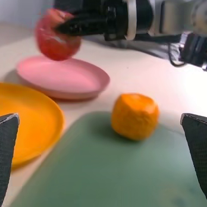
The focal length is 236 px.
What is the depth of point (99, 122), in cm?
36.8
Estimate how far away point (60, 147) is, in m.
0.303
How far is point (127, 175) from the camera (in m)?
0.276
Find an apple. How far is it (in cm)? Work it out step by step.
Position in the image: (57, 47)
Opposite edges: (47, 10), (65, 59)
Size in the image = sqrt((65 - 47)^2 + (59 - 10)^2) = 52 px
Physical size: about 7.8 cm
Depth = focal length * physical size / size in the image = 236 * 7.8 / 52 = 35.4 cm
